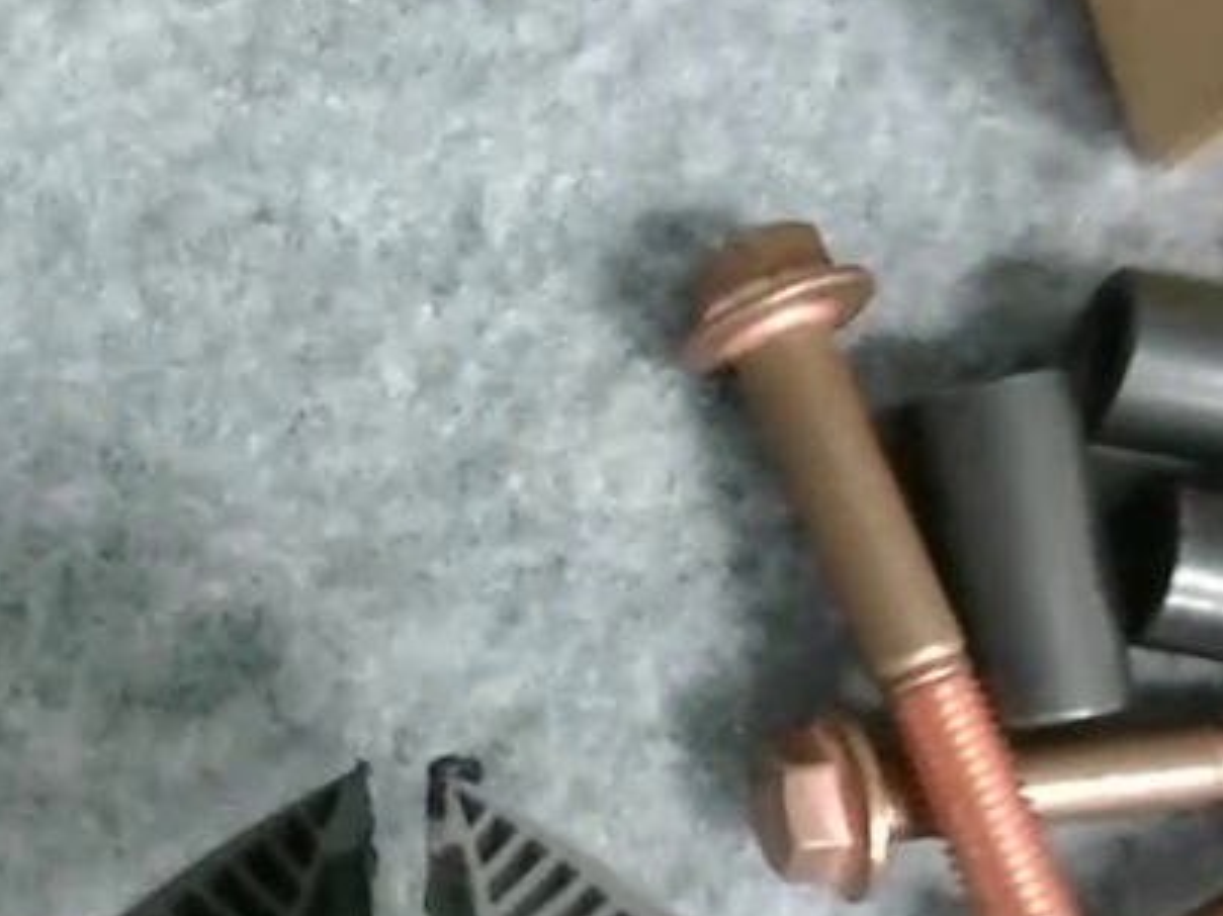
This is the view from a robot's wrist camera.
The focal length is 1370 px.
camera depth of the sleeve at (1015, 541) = 0.135m
